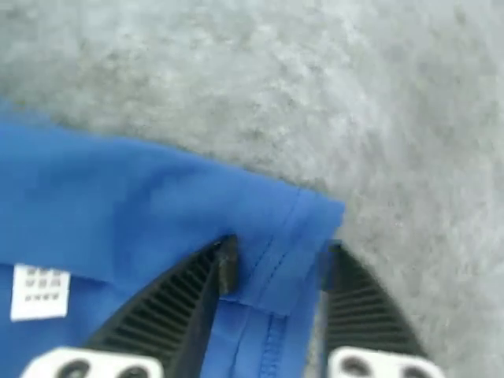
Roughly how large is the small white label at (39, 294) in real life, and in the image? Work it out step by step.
Actual size ≈ 1.5 cm
Endpoints: (38, 319), (42, 268)
Size in pixels = sqrt((42 - 38)^2 + (319 - 268)^2) = 51 px
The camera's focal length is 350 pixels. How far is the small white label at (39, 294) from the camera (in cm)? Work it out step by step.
Depth = focal length * actual size / size in pixels = 350 * 1.5 / 51 = 10.3 cm
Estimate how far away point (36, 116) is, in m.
0.11
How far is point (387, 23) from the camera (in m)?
0.12
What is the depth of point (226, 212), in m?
0.12
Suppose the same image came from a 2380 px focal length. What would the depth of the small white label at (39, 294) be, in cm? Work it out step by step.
Depth = focal length * actual size / size in pixels = 2380 * 1.5 / 51 = 70.0 cm
